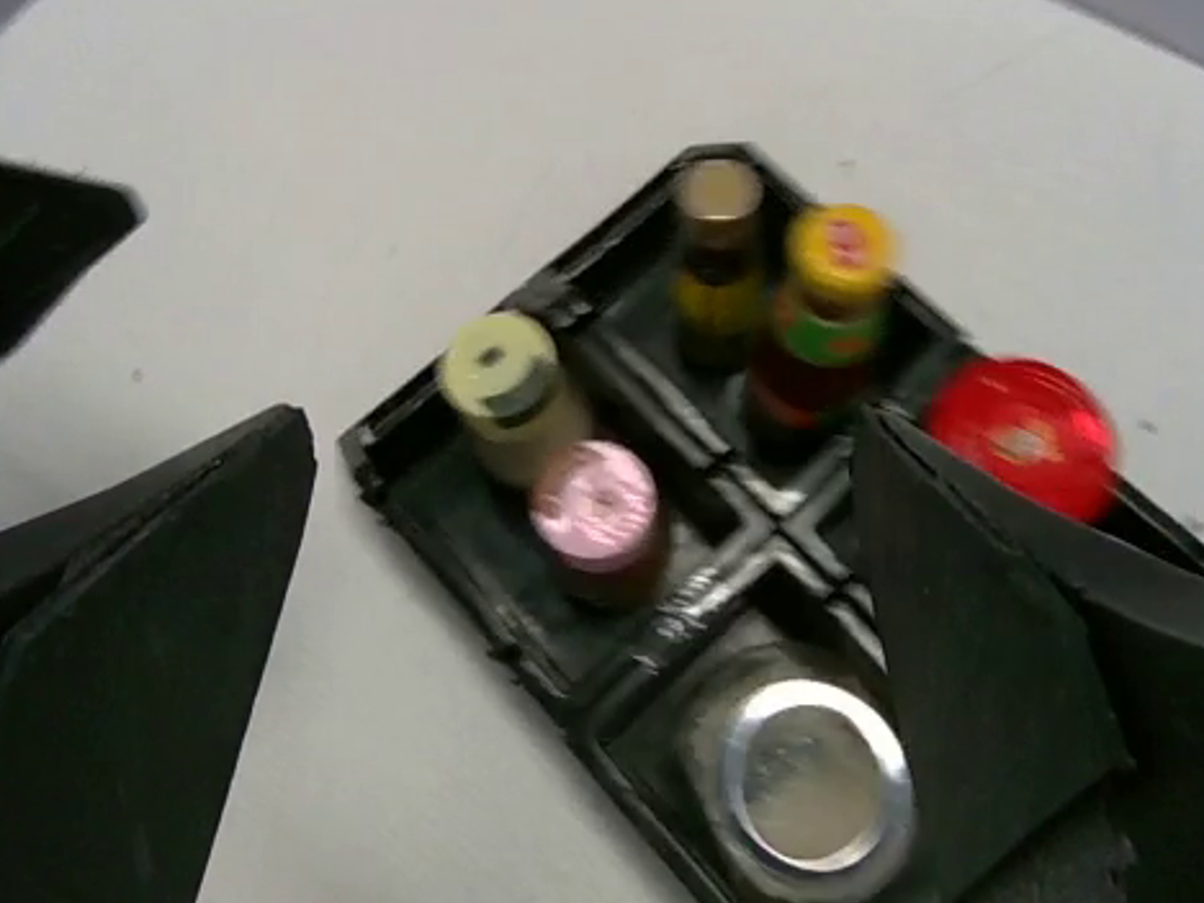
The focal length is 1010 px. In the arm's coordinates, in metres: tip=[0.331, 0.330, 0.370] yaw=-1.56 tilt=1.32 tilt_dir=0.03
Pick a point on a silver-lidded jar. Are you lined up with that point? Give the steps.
Silver-lidded jar: pixel (796, 767)
Where the gripper would land if lowered vertically: (655, 652)
Error right in the picture ≈ 0.051 m
Error up in the picture ≈ -0.043 m
Picture right, in the arm's axes = (cos(yaw), sin(yaw)) = (cos(-1.56), sin(-1.56)) = (0.011, -1.000)
Picture up, in the arm's axes = (-sin(yaw), cos(yaw)) = (1.000, 0.011)
Move = error right × picture right + error up × picture up = 0.051 × (0.011, -1.000) + (-0.043) × (1.000, 0.011) = (-0.042, -0.051) m
Goal = tip + move = (0.331, 0.330) + (-0.042, -0.051) = (0.289, 0.279) m
Length of the move = √((-0.042)² + (-0.051)²) = 0.066 m
Lined up (within 0.02 m)? 0.066 ≥ 0.02, so no
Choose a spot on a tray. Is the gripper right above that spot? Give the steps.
Tray: pixel (762, 569)
Where the gripper would land if lowered vertically: (655, 652)
Error right in the picture ≈ 0.044 m
Error up in the picture ≈ 0.033 m
Picture right, in the arm's axes = (cos(yaw), sin(yaw)) = (cos(-1.56), sin(-1.56)) = (0.011, -1.000)
Picture up, in the arm's axes = (-sin(yaw), cos(yaw)) = (1.000, 0.011)
Move = error right × picture right + error up × picture up = 0.044 × (0.011, -1.000) + 0.033 × (1.000, 0.011) = (0.033, -0.044) m
Goal = tip + move = (0.331, 0.330) + (0.033, -0.044) = (0.364, 0.286) m
Length of the move = √(0.033² + (-0.044)²) = 0.055 m
Lined up (within 0.02 m)? 0.055 ≥ 0.02, so no
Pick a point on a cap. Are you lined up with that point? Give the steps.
Cap: pixel (1014, 415)
Where the gripper would land if lowered vertically: (655, 652)
Error right in the picture ≈ 0.135 m
Error up in the picture ≈ 0.076 m
Picture right, in the arm's axes = (cos(yaw), sin(yaw)) = (cos(-1.56), sin(-1.56)) = (0.011, -1.000)
Picture up, in the arm's axes = (-sin(yaw), cos(yaw)) = (1.000, 0.011)
Move = error right × picture right + error up × picture up = 0.135 × (0.011, -1.000) + 0.076 × (1.000, 0.011) = (0.077, -0.134) m
Goal = tip + move = (0.331, 0.330) + (0.077, -0.134) = (0.408, 0.196) m
Length of the move = √(0.077² + (-0.134)²) = 0.155 m
Lined up (within 0.02 m)? 0.155 ≥ 0.02, so no
